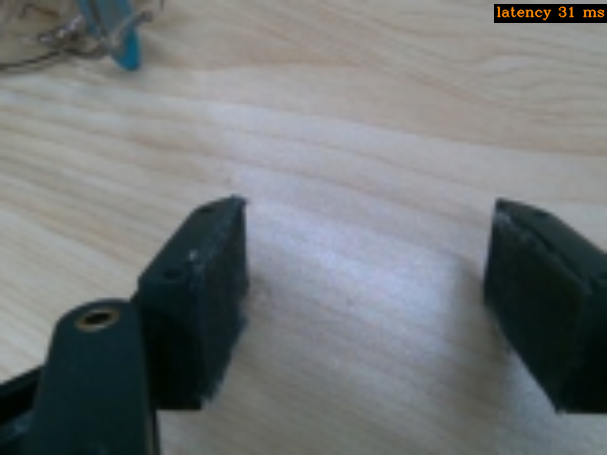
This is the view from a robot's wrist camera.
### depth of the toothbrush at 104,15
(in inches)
4.7

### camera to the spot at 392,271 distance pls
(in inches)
4.3

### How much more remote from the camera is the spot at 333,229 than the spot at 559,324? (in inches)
1.8

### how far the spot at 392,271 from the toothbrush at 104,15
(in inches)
3.9

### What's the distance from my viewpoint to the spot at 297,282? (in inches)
4.3

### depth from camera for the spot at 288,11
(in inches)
6.1

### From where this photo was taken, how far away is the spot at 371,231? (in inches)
4.5

